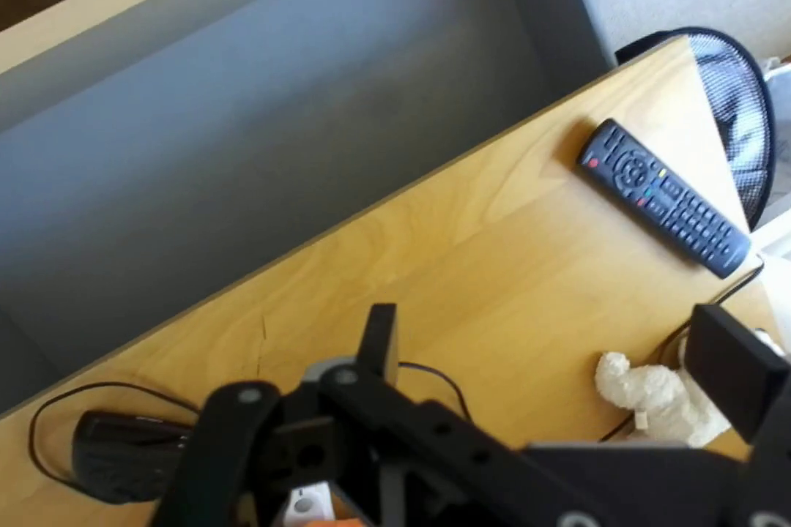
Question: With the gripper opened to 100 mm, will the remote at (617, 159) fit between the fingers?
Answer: Yep.

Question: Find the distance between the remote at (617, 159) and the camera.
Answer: 474 mm.

